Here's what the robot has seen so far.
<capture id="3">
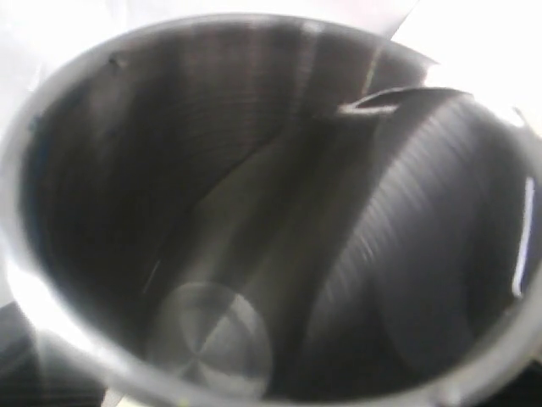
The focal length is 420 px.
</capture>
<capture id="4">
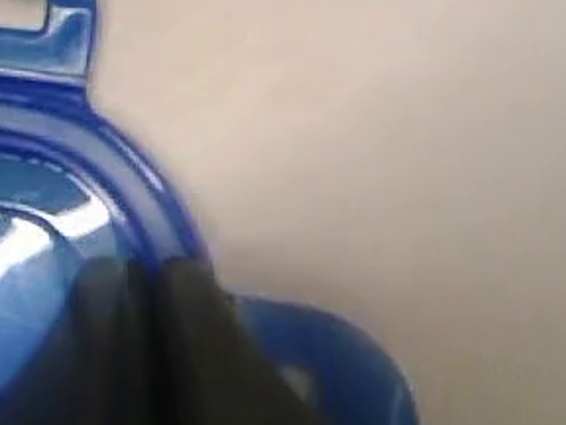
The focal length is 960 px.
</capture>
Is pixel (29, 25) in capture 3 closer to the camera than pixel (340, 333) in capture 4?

Nope.

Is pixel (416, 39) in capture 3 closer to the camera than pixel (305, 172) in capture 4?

Nope.

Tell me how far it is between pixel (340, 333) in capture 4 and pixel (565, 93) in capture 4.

4 centimeters.

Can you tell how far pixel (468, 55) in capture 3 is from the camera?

41 centimeters.

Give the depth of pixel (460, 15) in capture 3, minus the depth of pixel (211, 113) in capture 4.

33 centimeters.

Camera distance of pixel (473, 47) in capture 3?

42 centimeters.

